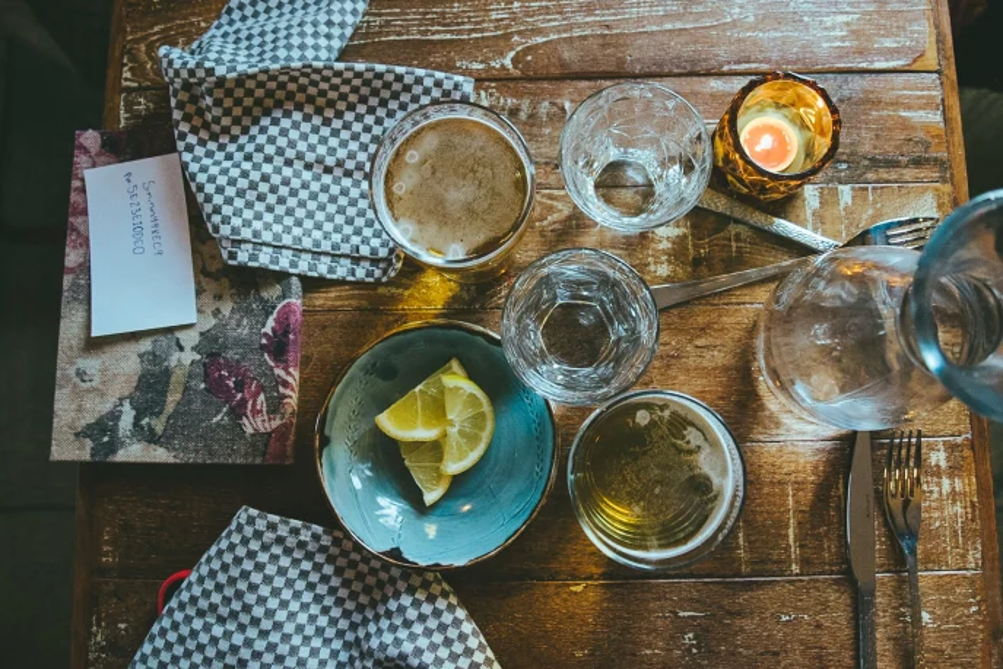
Operator: Checking: how far is the teal ceramic bowl from my camera right now? Give it in cm. Format: JSON
Robot: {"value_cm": 65.9}
Operator: What distance separates the silver fork near (739, 279) from the teal ceramic bowl near (384, 473)? Give it in cm. Format: JSON
Robot: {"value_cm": 26.4}
Operator: Along the viewing direction, how far away is the checkered napkin near (297, 101)? Give it in cm. Format: JSON
Robot: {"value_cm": 69.6}
Operator: Can you tell how far the silver fork near (739, 279) is from the camera? Give it in cm. Format: JSON
Robot: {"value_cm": 67.4}
Operator: How far does the spot at pixel (190, 310) lie from the point of view of this shot? Give it in cm. Format: JSON
Robot: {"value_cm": 68.9}
Operator: Guess how far the spot at pixel (330, 167) is from the lens. Give it in cm. Format: JSON
Robot: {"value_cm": 69.4}
Operator: Let me know the depth of the spot at pixel (310, 235). Give it in cm. Format: JSON
Robot: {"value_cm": 68.5}
Operator: how about the spot at pixel (228, 272), is it farther than 50 cm from the camera
Format: JSON
Robot: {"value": true}
